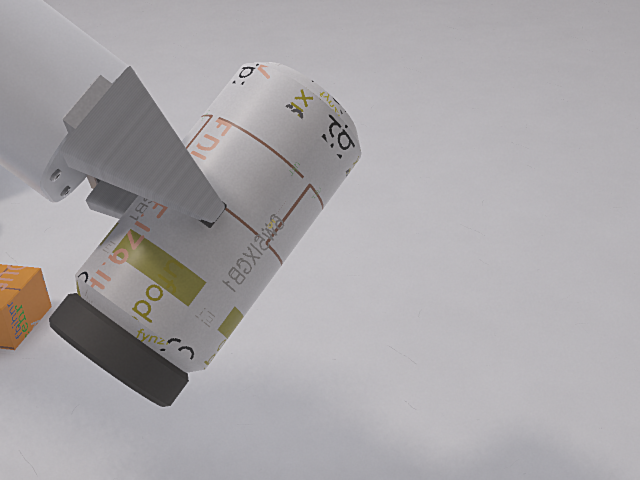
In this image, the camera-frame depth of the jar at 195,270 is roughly 282 mm.
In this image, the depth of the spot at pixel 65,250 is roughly 665 mm.
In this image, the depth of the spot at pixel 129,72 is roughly 252 mm.
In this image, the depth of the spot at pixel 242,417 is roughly 489 mm.
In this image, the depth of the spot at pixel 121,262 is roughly 283 mm.
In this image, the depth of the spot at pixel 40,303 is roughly 582 mm.
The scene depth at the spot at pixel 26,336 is 568 mm.
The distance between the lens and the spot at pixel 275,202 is 293 mm.
